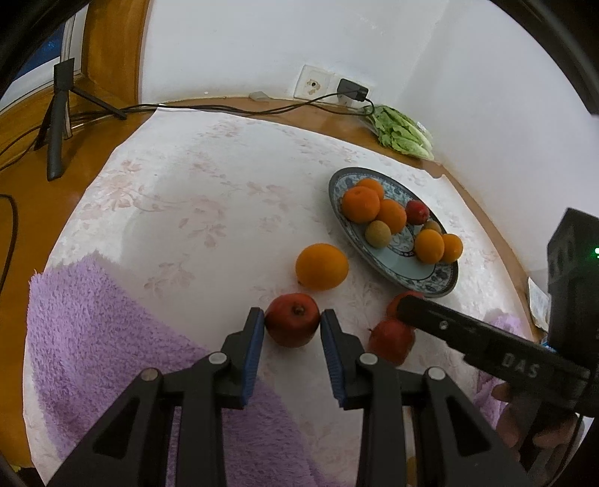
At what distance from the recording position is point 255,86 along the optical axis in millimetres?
370

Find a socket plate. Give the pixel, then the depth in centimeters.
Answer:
(313, 84), 42.3 centimeters

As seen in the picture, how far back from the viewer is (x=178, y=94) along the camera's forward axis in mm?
296

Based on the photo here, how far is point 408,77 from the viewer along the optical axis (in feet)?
1.691

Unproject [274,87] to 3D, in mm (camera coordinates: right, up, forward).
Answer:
(-34, 359, 392)

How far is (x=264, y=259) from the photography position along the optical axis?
0.162m

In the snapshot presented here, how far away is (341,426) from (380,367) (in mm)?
73

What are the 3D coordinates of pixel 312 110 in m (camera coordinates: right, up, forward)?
(0.046, 0.312, 0.423)

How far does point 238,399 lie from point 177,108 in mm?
387

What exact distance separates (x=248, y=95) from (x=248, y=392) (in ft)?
1.604

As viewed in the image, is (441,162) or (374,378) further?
(441,162)

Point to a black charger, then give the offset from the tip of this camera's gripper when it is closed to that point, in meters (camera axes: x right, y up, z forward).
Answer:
[352,90], offset (0.146, 0.425, 0.295)

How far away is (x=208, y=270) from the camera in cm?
14.3

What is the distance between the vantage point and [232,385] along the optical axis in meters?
0.069

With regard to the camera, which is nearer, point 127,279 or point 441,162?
point 127,279

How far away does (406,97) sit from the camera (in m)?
0.559

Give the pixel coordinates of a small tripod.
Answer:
(58, 116)

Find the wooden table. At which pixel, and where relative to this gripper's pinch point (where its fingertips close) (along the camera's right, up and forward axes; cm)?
(337, 124), offset (9.7, 30.8, 28.3)

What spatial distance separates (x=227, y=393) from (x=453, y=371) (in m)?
0.203

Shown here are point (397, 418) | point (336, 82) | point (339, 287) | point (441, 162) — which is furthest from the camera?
point (441, 162)

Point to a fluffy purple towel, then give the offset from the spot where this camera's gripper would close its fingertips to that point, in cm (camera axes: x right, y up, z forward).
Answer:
(112,337), offset (-8.7, -0.5, -4.9)

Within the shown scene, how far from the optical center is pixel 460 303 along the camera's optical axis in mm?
207

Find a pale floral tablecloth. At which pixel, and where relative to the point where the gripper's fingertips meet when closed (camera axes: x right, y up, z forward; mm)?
(195, 195), offset (-80, 86, 47)
